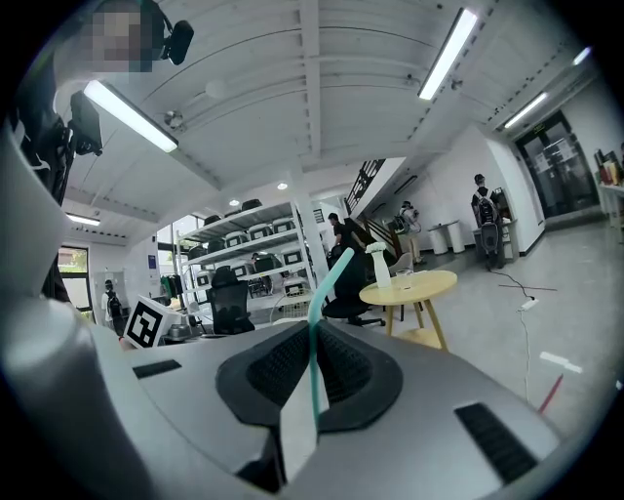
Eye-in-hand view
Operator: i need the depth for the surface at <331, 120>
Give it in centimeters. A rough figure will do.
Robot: ~180 centimeters
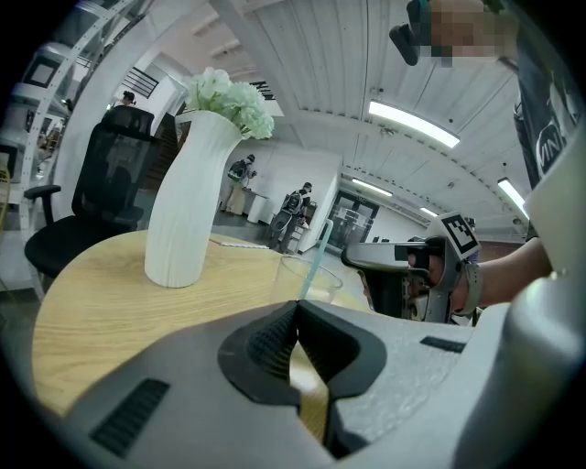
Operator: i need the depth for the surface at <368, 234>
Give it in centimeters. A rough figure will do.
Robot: ~509 centimeters
